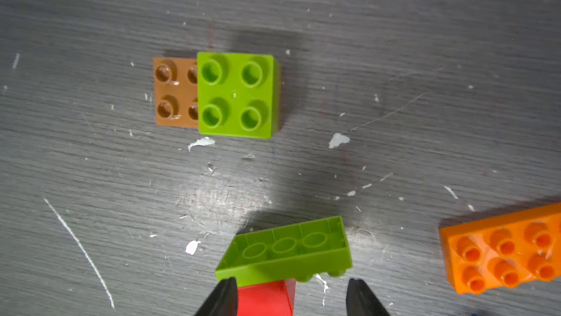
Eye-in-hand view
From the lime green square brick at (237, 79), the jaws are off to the right as seen in the photo.
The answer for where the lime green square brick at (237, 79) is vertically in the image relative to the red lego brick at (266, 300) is up.
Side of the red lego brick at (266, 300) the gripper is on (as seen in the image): right
